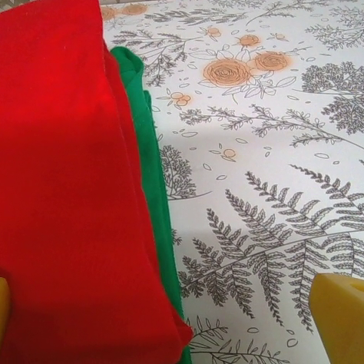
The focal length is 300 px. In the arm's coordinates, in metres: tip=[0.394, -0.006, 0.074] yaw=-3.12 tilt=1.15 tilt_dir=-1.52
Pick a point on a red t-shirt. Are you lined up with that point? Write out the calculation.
Red t-shirt: at (6, 188)
Going straight down, the gripper lands at: (162, 304)
Offset right in the picture ~ -0.055 m
Offset up in the picture ~ 0.035 m
Picture right, in the arm's axes = (cos(yaw), sin(yaw)) = (cos(-3.12), sin(-3.12)) = (-1.000, -0.022)
Picture up, in the arm's axes = (-sin(yaw), cos(yaw)) = (0.022, -1.000)
Move = offset right * picture right + offset up * picture up = -0.055 * (-1.000, -0.022) + 0.035 * (0.022, -1.000) = (0.056, -0.034) m
New position = tip + move = (0.394, -0.006) + (0.056, -0.034) = (0.450, -0.040) m
Length of the move = sqrt(0.056**2 + (-0.034)**2) = 0.066 m
Lined up (within 0.02 m)? 0.066 >= 0.02, so no
